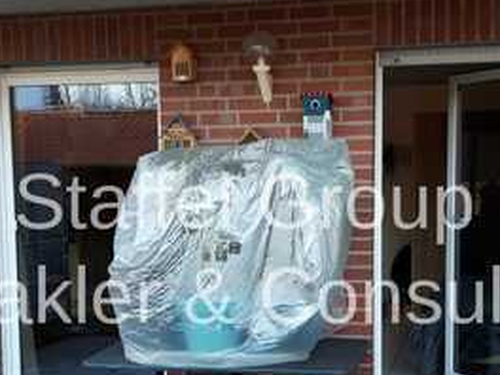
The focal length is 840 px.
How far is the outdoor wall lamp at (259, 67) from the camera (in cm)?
430.9
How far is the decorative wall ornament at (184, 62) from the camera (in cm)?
446.1
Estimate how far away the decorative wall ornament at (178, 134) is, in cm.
455.5
